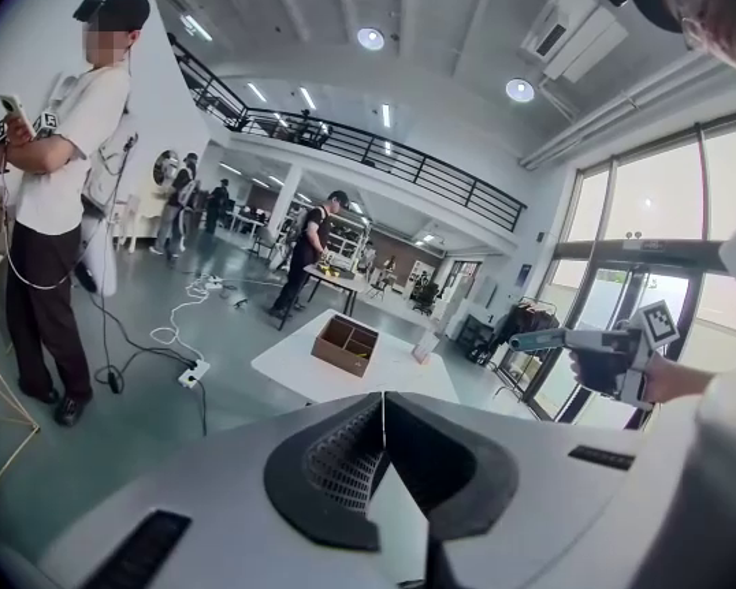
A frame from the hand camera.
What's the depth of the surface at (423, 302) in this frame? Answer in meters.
I'd estimate 5.5 m.

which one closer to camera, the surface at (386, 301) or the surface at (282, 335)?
Pretty sure it's the surface at (282, 335).

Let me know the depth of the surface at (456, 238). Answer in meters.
About 5.2 m from the camera.

